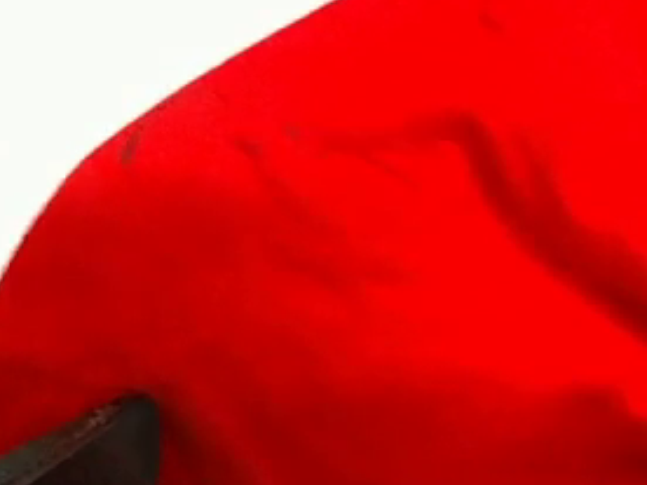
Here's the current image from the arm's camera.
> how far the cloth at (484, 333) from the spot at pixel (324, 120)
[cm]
4.5 centimetres
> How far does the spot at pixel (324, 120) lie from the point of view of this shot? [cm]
15.4 centimetres
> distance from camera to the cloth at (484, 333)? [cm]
15.7 centimetres
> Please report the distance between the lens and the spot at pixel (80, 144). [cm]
15.5 centimetres
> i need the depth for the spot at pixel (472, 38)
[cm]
15.4 centimetres
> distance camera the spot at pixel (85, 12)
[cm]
15.6 centimetres
